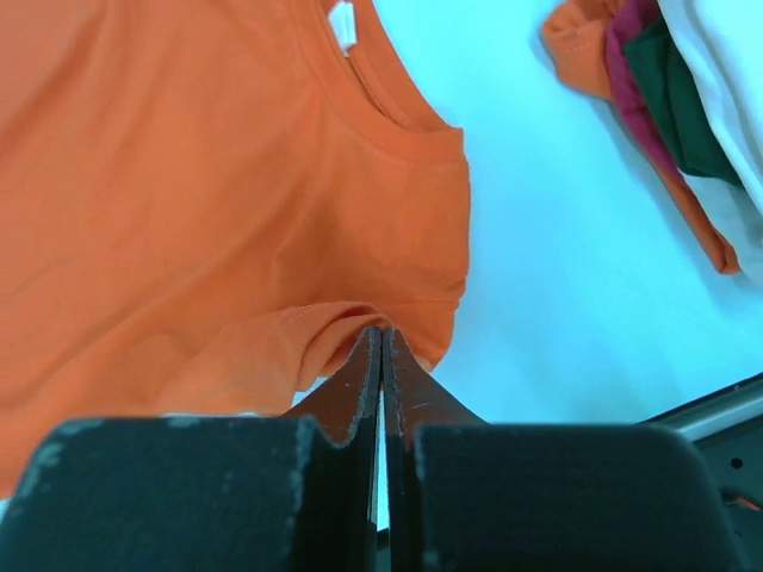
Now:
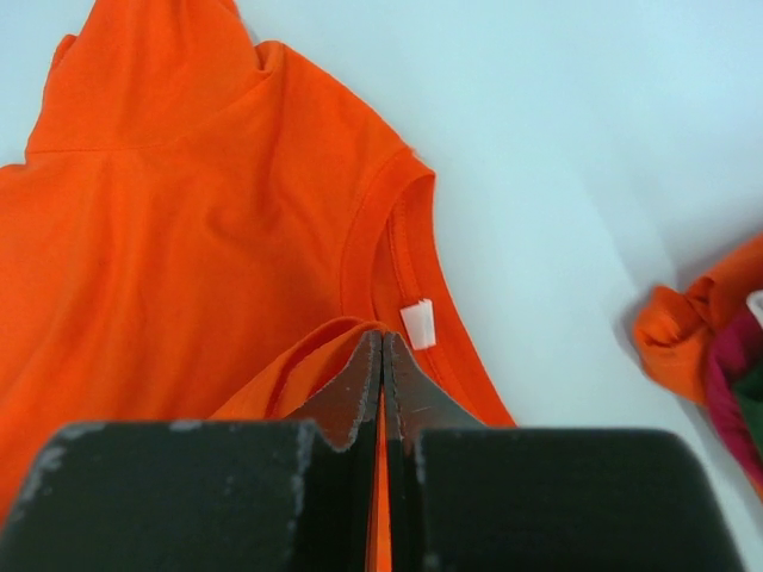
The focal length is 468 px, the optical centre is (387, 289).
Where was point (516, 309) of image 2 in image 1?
[438, 21]
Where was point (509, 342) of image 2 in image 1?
[429, 52]
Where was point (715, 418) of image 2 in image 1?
[617, 101]
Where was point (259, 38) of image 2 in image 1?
out of view
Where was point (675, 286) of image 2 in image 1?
out of view
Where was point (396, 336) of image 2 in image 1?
on the gripper
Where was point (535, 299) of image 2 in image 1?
[456, 11]
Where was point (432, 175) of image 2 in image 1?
out of view
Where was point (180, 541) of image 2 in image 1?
on the gripper
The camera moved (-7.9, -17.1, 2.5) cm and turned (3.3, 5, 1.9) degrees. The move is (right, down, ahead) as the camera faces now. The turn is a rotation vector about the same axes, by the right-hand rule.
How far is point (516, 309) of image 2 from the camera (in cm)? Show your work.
Match in image 1: (438, 21)
Lens distortion: small
Without the rotation = (438, 21) rotated by (-3.3, -5, -1.9) degrees = (388, 56)
Shift in y = 56 - 309 = -253 px
Pixels from centre = 56 - 289 = -233 px
Depth = (focal length × move down - pixels from centre × move ahead) / shift = (468 × (-17.1) - (-233) × 2.5) / (-253) = (-8002.8 - (-582.5)) / (-253) = -7420.3 / (-253) = 29.3 cm
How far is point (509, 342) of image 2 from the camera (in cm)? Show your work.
Match in image 1: (429, 52)
Lens distortion: small
Without the rotation = (429, 52) rotated by (-3.3, -5, -1.9) degrees = (380, 85)
Shift in y = 85 - 342 = -257 px
Pixels from centre = 85 - 289 = -204 px
Depth = (focal length × move down - pixels from centre × move ahead) / shift = (468 × (-17.1) - (-204) × 2.5) / (-257) = (-8002.8 - (-510)) / (-257) = -7492.8 / (-257) = 29.2 cm
